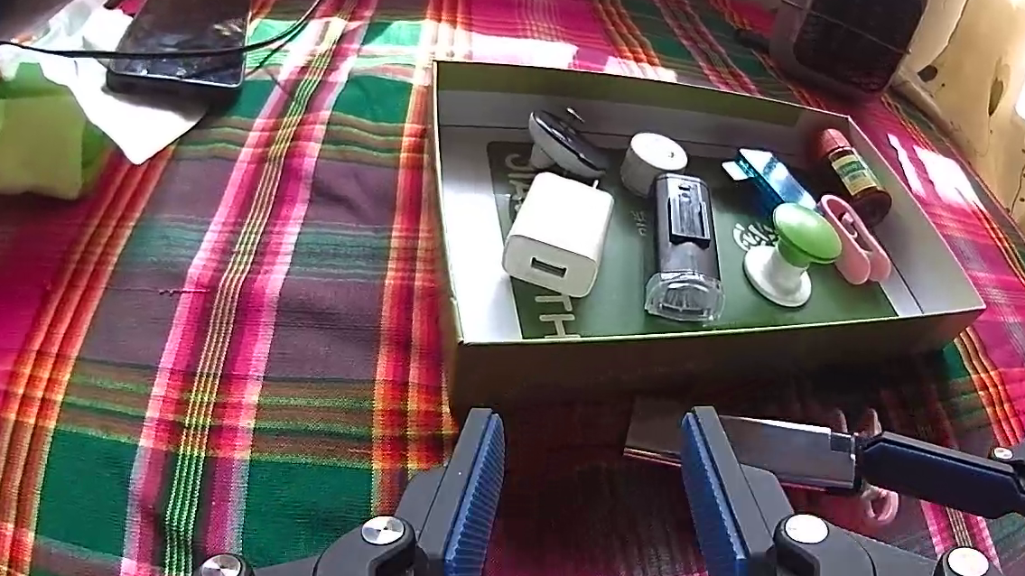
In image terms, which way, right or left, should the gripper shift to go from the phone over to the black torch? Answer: right
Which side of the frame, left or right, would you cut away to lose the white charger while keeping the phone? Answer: right
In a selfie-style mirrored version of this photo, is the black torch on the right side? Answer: no
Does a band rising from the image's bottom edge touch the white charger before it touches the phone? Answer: yes
